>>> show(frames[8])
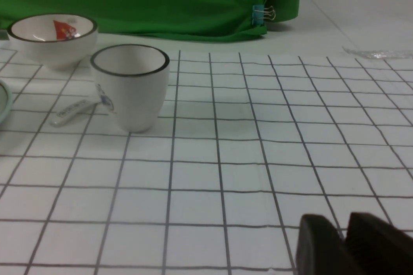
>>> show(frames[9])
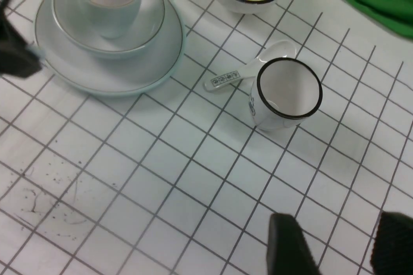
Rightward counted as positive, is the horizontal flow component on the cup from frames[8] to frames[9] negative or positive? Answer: positive
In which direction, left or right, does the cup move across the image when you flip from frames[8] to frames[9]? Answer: right
